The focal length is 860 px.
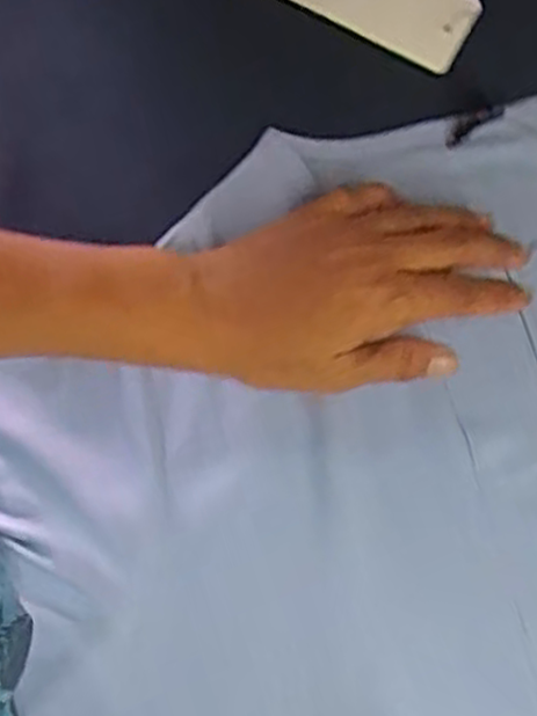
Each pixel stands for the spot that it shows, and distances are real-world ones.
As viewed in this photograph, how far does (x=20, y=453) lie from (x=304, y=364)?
0.469 ft

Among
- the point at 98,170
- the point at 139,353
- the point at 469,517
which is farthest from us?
the point at 98,170

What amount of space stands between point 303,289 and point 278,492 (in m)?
0.10

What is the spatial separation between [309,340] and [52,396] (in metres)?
0.13

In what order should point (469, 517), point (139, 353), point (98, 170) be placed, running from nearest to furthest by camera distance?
point (139, 353)
point (469, 517)
point (98, 170)

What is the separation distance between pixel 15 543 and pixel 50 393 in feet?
0.23

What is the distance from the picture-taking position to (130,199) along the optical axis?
1.647 feet

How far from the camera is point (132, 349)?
34.4 cm

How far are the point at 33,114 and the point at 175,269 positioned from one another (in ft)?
0.54

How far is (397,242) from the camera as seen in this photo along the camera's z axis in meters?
0.37

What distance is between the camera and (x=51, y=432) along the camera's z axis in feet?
1.30

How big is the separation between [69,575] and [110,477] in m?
0.05

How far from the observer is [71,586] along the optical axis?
14.60 inches

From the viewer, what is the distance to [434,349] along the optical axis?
0.36 m

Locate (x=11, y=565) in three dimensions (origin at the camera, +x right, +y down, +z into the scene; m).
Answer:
(-0.114, 0.092, 0.371)

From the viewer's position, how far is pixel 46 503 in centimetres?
38.8

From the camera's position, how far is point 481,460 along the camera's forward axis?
38.9 centimetres

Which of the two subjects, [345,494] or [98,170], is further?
[98,170]

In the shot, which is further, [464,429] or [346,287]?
[464,429]

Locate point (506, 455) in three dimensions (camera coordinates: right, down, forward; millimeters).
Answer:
(107, 44, 389)

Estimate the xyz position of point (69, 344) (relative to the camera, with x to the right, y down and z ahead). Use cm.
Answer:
(-7.9, -0.5, 33.8)

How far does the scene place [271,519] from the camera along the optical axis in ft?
1.26

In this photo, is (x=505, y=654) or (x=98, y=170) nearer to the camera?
(x=505, y=654)
